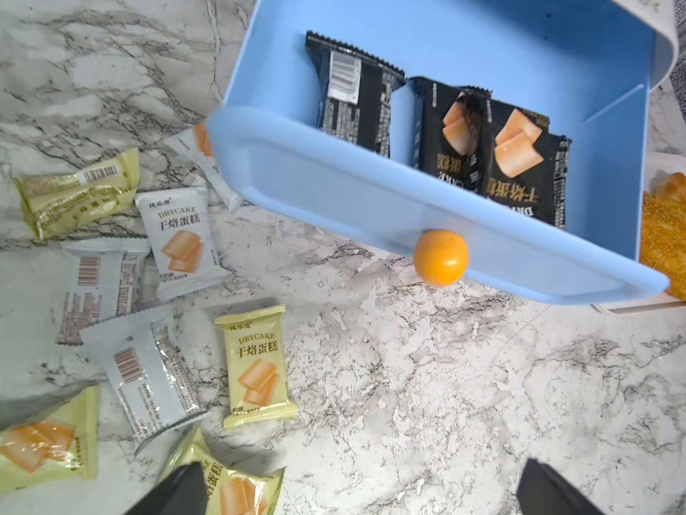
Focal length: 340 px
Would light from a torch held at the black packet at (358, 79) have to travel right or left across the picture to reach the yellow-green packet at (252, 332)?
left

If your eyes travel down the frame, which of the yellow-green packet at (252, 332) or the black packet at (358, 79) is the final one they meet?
the yellow-green packet

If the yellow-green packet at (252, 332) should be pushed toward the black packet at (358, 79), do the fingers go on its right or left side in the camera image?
left

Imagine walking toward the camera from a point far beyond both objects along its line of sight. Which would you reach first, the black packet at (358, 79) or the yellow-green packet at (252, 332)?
the yellow-green packet

